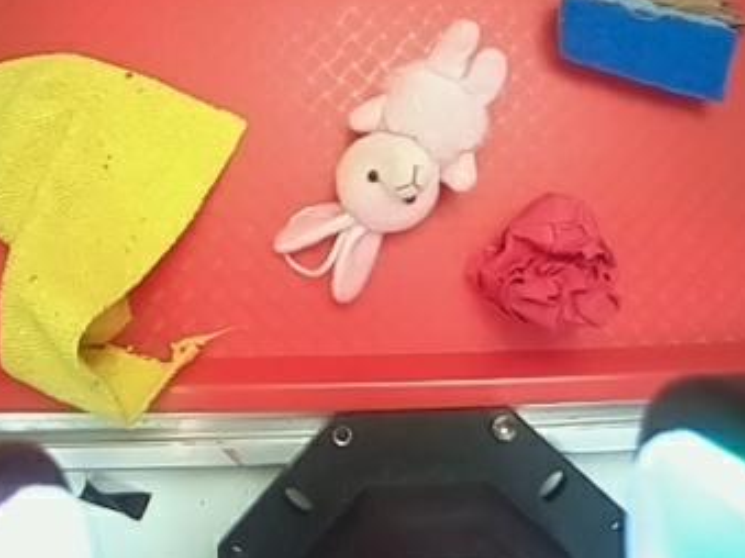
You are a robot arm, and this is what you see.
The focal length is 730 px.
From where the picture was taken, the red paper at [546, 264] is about 25.5 centimeters away.
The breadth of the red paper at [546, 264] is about 4.7 centimeters.
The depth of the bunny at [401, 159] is 25.1 centimeters.
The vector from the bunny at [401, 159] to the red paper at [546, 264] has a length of 6.3 centimeters.
